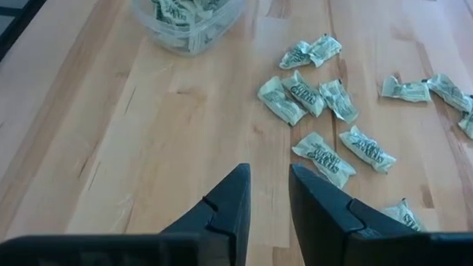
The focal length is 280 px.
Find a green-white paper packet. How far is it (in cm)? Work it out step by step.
Position in the image: (313, 149)
Opposite edges: (302, 139), (346, 181)
Apparent size = sqrt((346 - 302)^2 + (181 - 139)^2) = 61 px
Physical size: about 5.5 cm
Distance from the camera = focal length * physical size / apparent size = 280 * 5.5 / 61 = 25.2 cm
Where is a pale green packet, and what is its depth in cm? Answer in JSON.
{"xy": [333, 93], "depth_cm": 30.6}
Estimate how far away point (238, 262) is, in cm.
7.2
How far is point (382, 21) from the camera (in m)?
0.381
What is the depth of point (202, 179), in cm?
25.0
